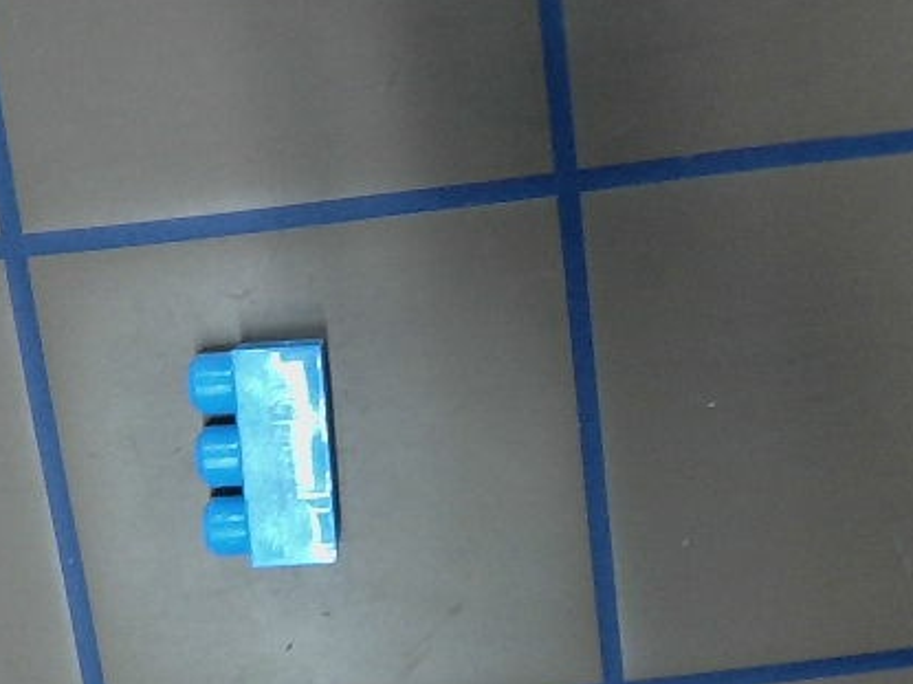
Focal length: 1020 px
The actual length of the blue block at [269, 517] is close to 9.3 cm.
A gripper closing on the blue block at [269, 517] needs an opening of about 5.7 cm.
